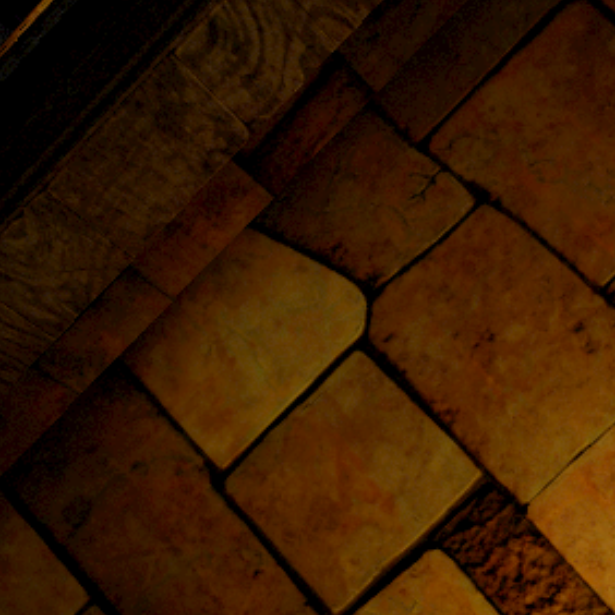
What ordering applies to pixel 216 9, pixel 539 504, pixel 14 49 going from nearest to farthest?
1. pixel 216 9
2. pixel 539 504
3. pixel 14 49

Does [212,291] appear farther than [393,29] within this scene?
Yes

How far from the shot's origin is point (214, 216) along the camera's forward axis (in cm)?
223

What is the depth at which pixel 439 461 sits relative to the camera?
227 centimetres

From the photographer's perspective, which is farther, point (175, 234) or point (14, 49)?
point (14, 49)

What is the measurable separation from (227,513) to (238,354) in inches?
20.5

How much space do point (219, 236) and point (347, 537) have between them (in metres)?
1.03

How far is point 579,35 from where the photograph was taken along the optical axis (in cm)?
205

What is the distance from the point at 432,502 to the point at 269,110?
4.27ft

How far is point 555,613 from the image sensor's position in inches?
86.7

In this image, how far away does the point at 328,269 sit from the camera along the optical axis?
2264mm

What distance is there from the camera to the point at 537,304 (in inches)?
85.5

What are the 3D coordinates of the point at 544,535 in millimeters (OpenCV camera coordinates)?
(696, 649, 2211)

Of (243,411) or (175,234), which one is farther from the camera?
(243,411)

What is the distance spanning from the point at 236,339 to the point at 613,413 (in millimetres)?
1169

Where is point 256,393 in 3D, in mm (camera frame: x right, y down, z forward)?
(-168, 264, 2360)

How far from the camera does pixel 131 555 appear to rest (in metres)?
2.50

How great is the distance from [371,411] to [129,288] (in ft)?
2.85

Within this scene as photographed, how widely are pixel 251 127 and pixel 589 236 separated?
1078 mm

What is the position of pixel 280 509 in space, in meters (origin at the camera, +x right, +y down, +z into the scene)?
(-0.09, 0.63, 2.40)

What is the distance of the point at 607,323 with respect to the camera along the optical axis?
2.13 metres

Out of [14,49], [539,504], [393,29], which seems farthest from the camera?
[14,49]

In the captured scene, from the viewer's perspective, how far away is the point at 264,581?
2424mm
